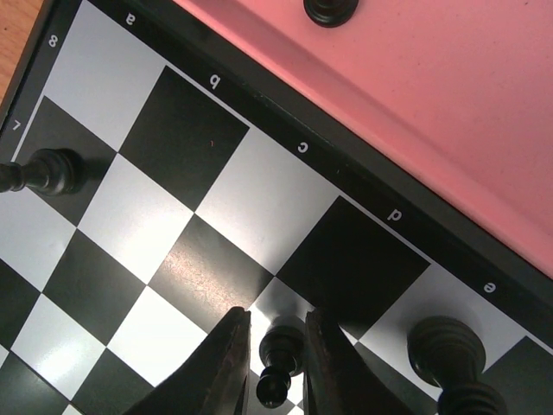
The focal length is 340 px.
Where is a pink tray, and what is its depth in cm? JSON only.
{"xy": [442, 82], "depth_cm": 9.7}
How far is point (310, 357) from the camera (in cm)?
7.7
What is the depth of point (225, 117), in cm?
9.8
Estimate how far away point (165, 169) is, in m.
0.105
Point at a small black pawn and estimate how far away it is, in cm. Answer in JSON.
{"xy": [446, 350], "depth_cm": 8.5}
